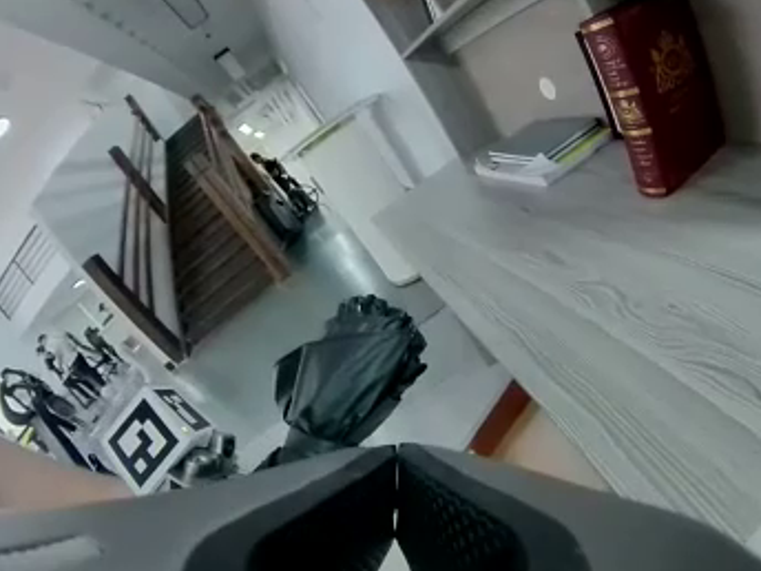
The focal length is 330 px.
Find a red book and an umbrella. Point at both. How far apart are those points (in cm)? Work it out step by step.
Red book: at (644, 52), depth ~ 26.7 cm
Umbrella: at (341, 383), depth ~ 25.4 cm
Gap in the image plane ~ 45.1 cm
Depth gap = 26.7 - 25.4 = 1.3 cm
Straight-line distance = sqrt(gap in the image plane**2 + depth gap**2) = sqrt(45.1**2 + 1.3**2) = 45.1 cm
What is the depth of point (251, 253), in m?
2.916
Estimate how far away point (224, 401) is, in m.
1.810
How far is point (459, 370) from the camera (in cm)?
129.1
